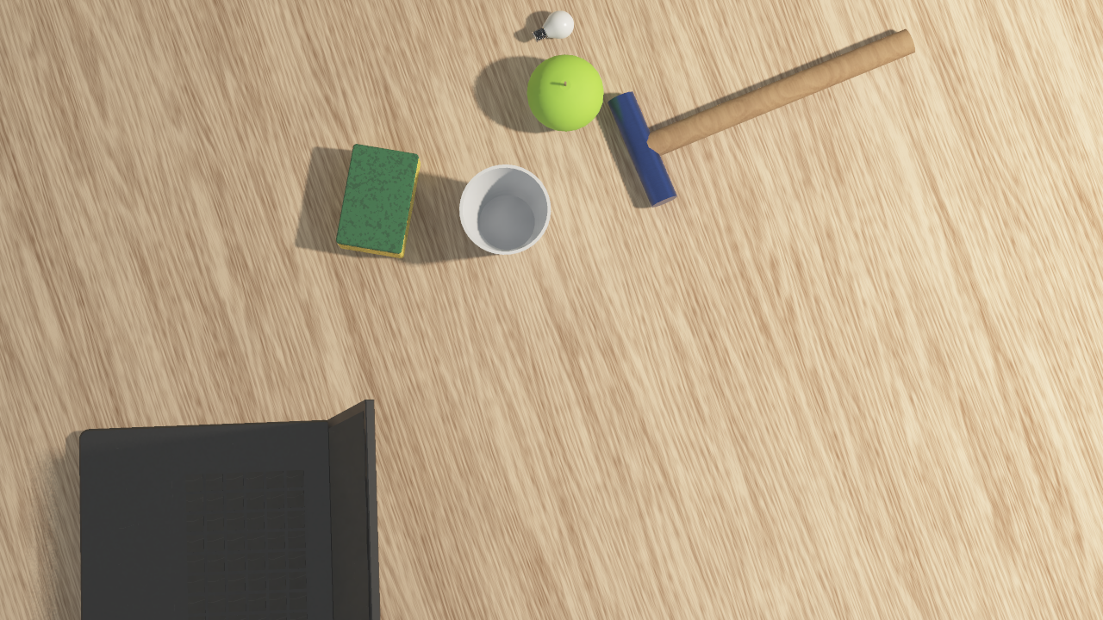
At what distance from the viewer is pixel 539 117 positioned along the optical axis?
2.037m

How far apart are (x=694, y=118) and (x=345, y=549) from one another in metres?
0.527

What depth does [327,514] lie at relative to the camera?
2.022 m

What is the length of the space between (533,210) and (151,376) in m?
0.398

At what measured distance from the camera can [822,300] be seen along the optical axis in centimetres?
205.7

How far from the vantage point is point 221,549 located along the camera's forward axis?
2.018m

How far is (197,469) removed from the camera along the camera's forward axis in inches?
79.84

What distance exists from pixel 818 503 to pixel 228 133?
66.8 centimetres

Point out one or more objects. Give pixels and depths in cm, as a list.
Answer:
- hammer (738, 109): 205.4 cm
- sponge (378, 201): 203.4 cm

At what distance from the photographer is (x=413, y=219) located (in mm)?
2069

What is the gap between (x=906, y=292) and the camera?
205.8 cm

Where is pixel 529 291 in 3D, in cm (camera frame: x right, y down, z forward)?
(-2.1, -1.8, 206.0)

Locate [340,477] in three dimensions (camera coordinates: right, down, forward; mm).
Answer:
(-191, 152, 1954)

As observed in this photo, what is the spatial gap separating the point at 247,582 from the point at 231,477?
0.100 m

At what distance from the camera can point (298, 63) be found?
2.088 m
